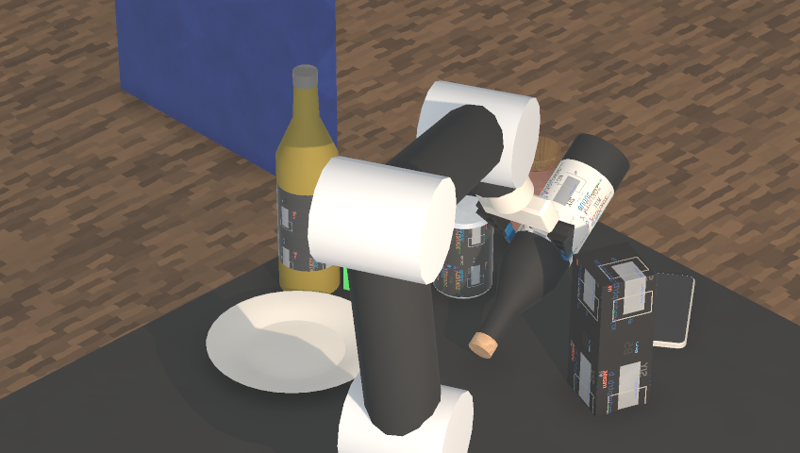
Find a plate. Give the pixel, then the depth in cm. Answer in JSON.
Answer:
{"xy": [287, 342], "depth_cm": 307.3}

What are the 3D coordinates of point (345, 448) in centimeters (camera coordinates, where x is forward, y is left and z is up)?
(264.0, 5.6, -23.0)

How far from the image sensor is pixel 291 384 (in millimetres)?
2988

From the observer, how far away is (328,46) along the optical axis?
184.77 inches

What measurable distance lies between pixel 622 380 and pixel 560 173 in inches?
11.26

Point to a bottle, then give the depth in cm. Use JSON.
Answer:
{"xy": [299, 185], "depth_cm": 307.1}

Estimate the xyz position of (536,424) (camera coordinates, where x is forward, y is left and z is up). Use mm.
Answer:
(2943, -157, -228)

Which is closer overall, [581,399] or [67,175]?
[581,399]

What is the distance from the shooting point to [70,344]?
14.549ft

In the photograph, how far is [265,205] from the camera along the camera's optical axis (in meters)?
4.82

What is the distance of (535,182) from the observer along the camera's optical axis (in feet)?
10.46

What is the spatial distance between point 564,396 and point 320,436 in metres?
0.29

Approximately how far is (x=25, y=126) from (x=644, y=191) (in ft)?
4.05

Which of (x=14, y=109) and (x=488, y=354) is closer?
(x=488, y=354)

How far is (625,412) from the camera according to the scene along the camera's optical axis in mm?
2961

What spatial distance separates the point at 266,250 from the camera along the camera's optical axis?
4.69 m

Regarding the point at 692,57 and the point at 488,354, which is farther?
the point at 692,57

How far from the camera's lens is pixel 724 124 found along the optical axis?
5.08m

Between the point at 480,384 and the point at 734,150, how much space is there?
6.842ft
